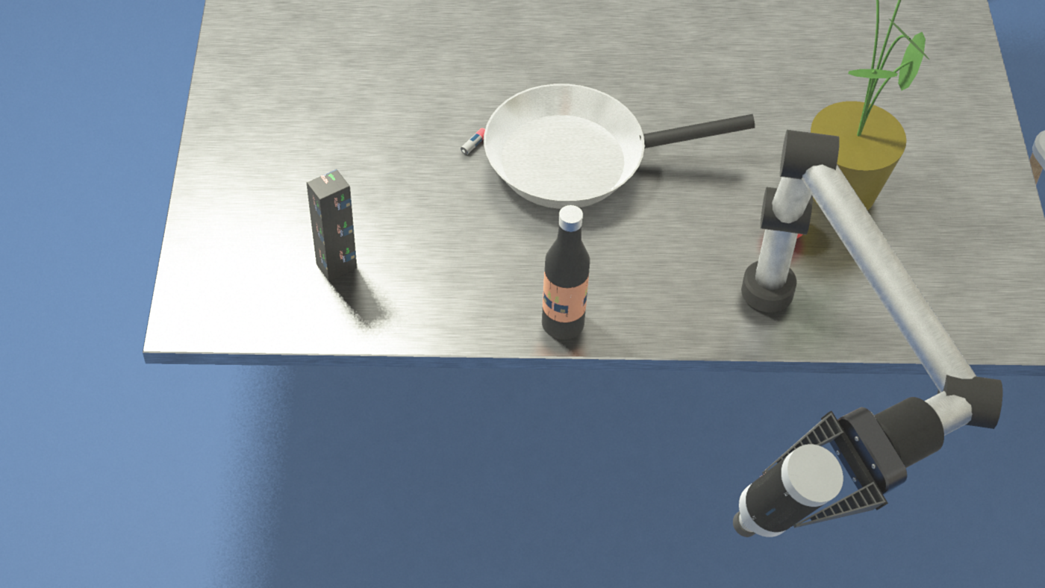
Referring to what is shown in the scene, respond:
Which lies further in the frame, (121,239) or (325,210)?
(121,239)

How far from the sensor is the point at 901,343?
2256 mm

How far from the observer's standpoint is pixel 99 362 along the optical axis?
3.128m

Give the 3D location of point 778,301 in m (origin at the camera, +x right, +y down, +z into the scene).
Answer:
(0.357, 0.011, 2.262)

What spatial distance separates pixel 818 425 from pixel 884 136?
718mm

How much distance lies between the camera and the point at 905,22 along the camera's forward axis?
2663mm

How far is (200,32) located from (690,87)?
79.1 centimetres

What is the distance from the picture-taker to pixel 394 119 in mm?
2499

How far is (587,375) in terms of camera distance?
3137 mm

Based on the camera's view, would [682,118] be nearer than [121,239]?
Yes

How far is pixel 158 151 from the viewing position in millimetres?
3471

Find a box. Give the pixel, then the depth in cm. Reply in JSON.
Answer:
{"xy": [332, 224], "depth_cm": 221.3}

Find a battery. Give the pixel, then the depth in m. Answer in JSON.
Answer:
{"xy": [473, 142], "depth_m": 2.455}

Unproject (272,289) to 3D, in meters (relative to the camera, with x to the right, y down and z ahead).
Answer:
(-0.354, -0.007, 2.288)

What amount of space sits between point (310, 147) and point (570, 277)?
0.540 m

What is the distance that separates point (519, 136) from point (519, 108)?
0.145ft

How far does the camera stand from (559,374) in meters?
3.137

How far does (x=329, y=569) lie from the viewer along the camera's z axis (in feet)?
9.398

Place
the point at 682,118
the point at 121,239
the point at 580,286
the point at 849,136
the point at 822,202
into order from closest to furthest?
the point at 822,202 → the point at 580,286 → the point at 849,136 → the point at 682,118 → the point at 121,239
